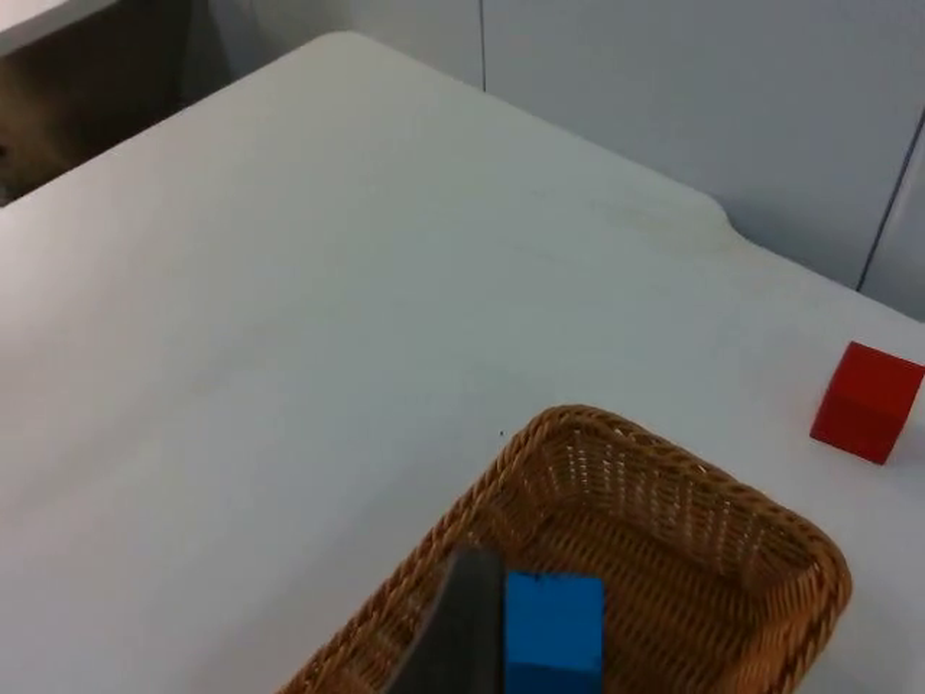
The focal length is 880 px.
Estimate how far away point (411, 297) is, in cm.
70.0
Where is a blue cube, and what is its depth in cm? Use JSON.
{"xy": [552, 628], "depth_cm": 43.8}
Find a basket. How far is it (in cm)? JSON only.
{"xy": [607, 435], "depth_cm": 51.9}
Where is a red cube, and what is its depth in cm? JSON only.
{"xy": [865, 402], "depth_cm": 54.7}
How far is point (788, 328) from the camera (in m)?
0.658
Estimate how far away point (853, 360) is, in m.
0.568
